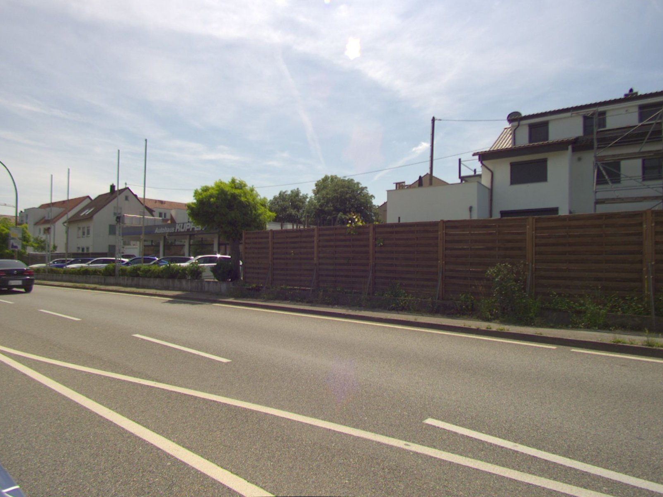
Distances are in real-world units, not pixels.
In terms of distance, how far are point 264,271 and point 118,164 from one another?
14.0 meters

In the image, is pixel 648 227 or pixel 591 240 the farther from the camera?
pixel 591 240

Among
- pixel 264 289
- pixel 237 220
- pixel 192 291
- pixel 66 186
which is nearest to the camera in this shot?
pixel 264 289

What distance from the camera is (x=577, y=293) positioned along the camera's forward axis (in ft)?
27.0

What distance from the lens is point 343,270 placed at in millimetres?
11472

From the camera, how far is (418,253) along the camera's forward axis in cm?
1022

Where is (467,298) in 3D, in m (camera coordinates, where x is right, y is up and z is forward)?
(2.99, -1.07, 9.38)

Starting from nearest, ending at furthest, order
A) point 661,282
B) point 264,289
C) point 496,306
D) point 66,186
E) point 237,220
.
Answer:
point 661,282 < point 496,306 < point 264,289 < point 237,220 < point 66,186

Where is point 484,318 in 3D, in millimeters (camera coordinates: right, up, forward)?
(3171, -1417, 8868)

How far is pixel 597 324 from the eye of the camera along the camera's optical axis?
304 inches

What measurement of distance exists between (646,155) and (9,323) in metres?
25.4

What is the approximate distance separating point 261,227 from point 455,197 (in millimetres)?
10564

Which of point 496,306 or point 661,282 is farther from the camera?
point 496,306

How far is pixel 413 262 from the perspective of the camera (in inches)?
403

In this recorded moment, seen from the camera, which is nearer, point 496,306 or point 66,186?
point 496,306

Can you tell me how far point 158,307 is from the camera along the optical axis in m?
12.1

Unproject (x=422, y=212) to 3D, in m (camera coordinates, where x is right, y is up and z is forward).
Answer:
(4.81, 1.86, 22.50)

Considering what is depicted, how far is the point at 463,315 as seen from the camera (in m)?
9.09

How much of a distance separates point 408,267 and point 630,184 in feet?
56.6

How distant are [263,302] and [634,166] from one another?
19949 millimetres

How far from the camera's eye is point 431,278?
9948 millimetres

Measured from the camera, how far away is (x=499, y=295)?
8729 mm

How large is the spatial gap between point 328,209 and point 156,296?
38.8 meters
